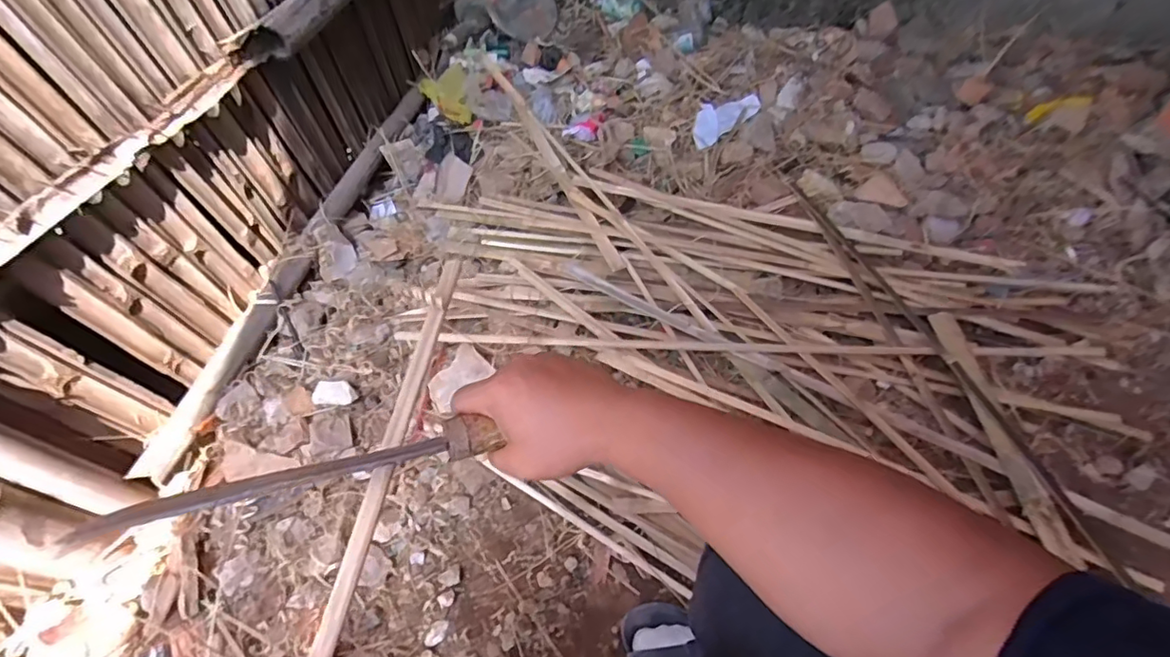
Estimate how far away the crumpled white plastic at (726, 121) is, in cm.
119.6
